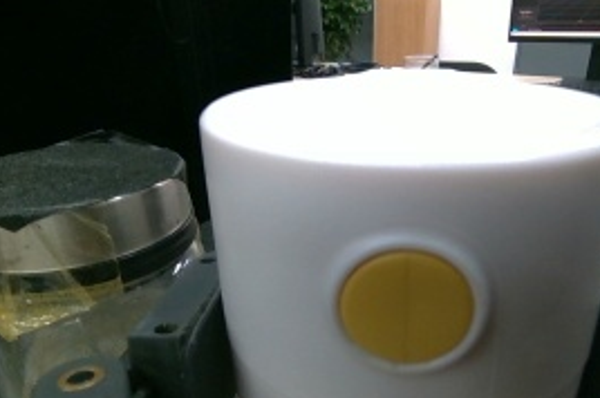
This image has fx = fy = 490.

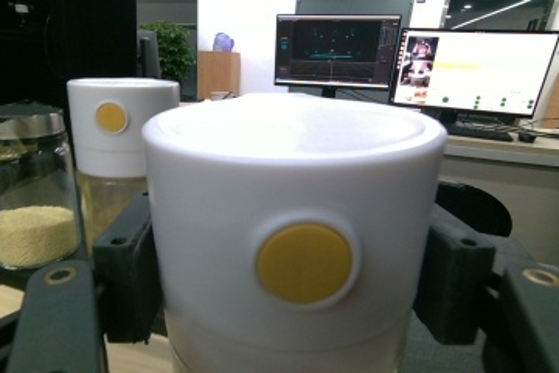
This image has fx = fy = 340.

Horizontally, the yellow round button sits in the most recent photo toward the left.
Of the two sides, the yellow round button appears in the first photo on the right.
